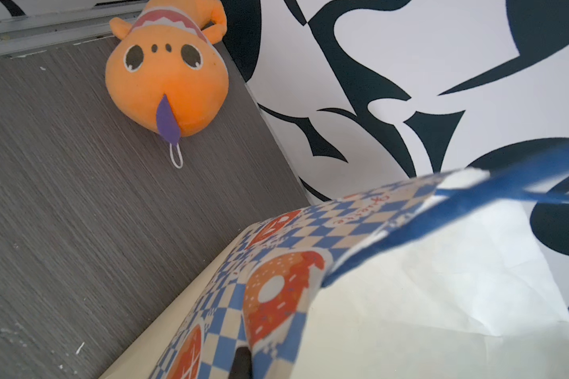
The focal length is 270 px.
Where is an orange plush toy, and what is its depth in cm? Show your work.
Position in the image: (165, 68)
Edges: (106, 79), (228, 79)
Span in pixels = 228 - 106 = 122 px
Actual span ≈ 12.4 cm
Distance = focal length * actual span / span in pixels = 270 * 12.4 / 122 = 27.4 cm
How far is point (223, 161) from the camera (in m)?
0.387
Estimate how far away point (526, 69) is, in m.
0.279
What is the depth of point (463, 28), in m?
0.290
